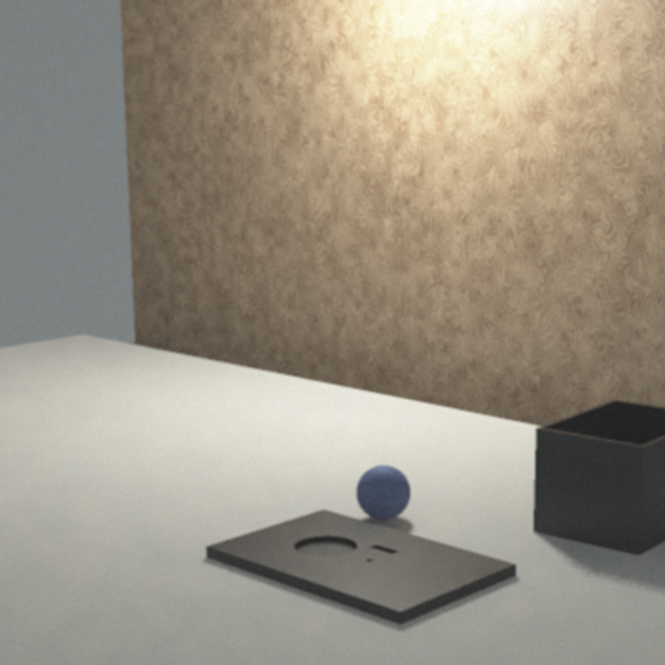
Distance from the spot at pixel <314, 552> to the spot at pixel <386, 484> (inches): 3.7
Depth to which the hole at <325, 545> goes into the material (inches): 0.2
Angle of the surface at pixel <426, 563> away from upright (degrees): 90
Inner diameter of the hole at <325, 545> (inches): 1.8
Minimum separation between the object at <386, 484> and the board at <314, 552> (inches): 0.5
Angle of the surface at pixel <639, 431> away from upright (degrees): 0
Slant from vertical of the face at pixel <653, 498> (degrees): 0
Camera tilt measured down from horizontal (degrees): 10
